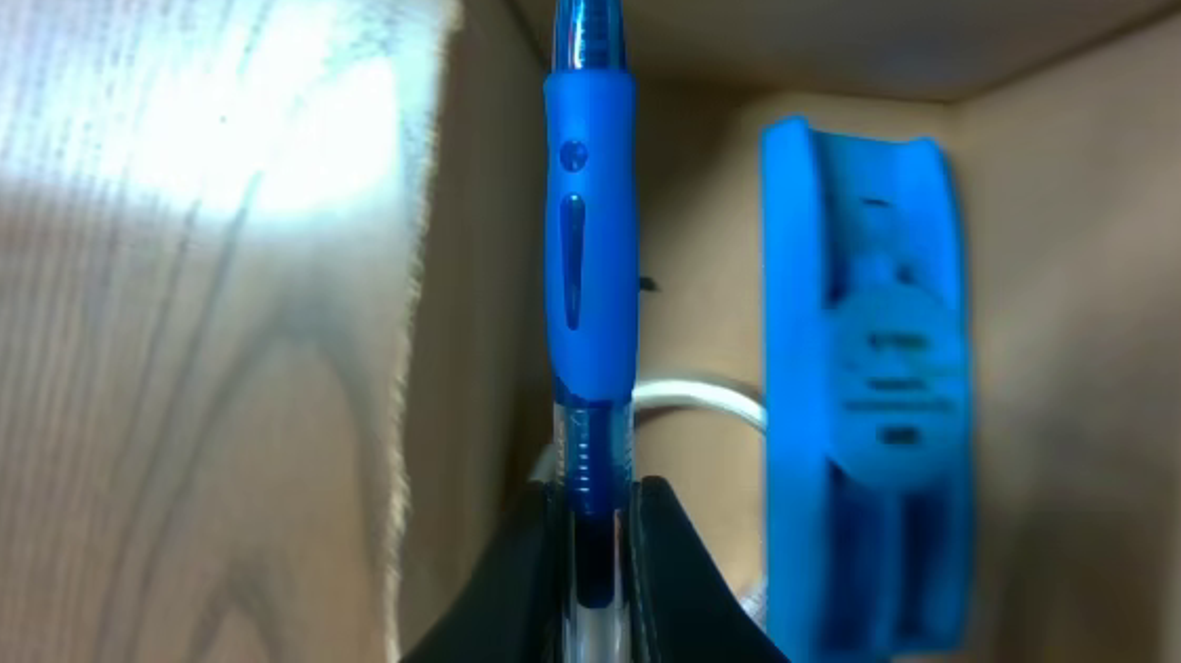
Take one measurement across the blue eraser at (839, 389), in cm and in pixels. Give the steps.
Physical span ≈ 5.3 cm
Edges: (767, 390), (969, 388)
Span in pixels = √((969 - 767)² + (390 - 388)²) = 202 px
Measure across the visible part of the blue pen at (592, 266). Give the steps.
Physical span ≈ 1.1 cm
Edges: (546, 266), (636, 266)
Span in pixels = 636 - 546 = 90 px
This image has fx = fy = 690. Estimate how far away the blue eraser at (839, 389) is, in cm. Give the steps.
Distance from the camera = focal length × physical span / span in pixels = 690 × 5.3 / 202 = 18.1 cm
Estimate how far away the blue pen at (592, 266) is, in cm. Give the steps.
Distance from the camera = focal length × physical span / span in pixels = 690 × 1.1 / 90 = 8.4 cm
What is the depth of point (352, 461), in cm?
23.0
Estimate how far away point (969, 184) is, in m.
0.193
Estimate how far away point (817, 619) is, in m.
0.175
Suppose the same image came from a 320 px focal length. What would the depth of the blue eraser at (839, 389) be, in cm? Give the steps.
Distance from the camera = focal length × physical span / span in pixels = 320 × 5.3 / 202 = 8.4 cm
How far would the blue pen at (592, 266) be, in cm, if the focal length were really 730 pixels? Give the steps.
Distance from the camera = focal length × physical span / span in pixels = 730 × 1.1 / 90 = 8.9 cm
